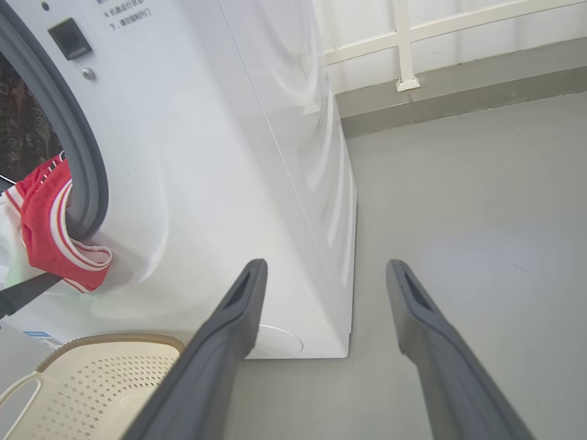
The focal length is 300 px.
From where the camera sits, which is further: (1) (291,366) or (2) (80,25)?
(1) (291,366)

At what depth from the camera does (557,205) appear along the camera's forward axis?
1.638 ft

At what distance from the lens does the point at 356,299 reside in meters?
0.518

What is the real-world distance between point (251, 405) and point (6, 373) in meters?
0.623

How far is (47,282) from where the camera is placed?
33.6 centimetres

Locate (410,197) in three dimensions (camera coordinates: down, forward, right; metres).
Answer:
(-0.050, 0.655, 0.263)

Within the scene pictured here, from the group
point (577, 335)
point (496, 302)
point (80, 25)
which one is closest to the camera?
point (80, 25)

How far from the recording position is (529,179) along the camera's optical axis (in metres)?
0.567

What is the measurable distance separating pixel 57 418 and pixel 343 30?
42.01 inches

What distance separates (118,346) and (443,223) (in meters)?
0.598

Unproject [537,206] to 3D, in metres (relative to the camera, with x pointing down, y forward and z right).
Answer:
(-0.024, 0.513, 0.449)

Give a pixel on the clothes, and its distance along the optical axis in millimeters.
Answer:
(42, 214), 325 millimeters

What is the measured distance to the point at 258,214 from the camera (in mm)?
255

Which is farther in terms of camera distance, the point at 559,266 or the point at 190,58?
the point at 559,266

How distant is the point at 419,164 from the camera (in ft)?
2.398

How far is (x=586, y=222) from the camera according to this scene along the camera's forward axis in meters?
0.453

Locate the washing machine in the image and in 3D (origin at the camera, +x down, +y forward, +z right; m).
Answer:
(219,153), at (-0.048, 0.221, -0.053)

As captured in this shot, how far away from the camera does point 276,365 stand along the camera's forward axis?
1.571 ft

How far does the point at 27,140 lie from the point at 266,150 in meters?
0.560
